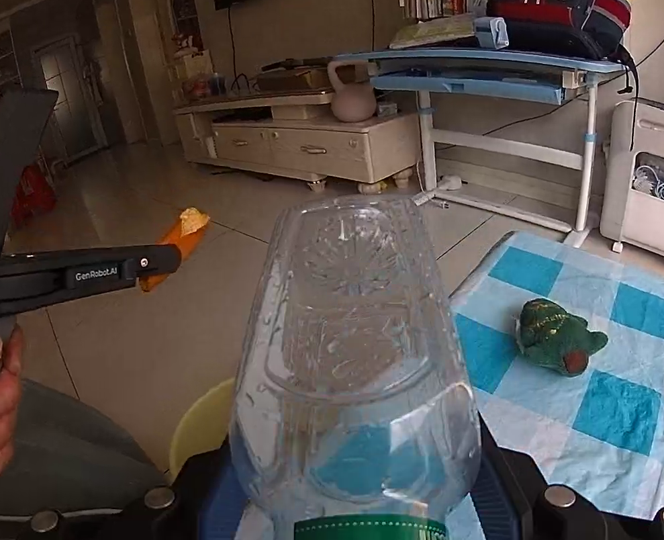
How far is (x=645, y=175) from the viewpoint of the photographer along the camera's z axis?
2.894 feet

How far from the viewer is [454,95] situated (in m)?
1.423

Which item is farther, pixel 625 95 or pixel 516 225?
pixel 516 225

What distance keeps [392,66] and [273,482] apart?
4.058 feet

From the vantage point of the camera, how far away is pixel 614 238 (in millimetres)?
1022

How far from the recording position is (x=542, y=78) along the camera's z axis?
80.3 centimetres

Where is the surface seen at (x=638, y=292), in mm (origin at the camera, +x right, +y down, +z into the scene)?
(261, 12, 283)

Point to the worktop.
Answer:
(662,403)

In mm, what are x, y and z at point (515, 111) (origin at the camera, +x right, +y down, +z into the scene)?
(631, -576, 1279)

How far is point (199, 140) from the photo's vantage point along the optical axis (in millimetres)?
2294

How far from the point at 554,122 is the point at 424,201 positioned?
55.2 cm

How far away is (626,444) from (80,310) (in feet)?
5.001

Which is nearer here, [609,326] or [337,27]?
[609,326]

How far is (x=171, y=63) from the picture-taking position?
8.343 feet

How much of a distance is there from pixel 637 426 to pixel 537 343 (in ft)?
0.286

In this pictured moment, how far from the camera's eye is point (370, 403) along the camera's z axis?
92 millimetres

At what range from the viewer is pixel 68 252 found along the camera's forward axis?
5.84 inches

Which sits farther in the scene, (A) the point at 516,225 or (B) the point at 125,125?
(B) the point at 125,125
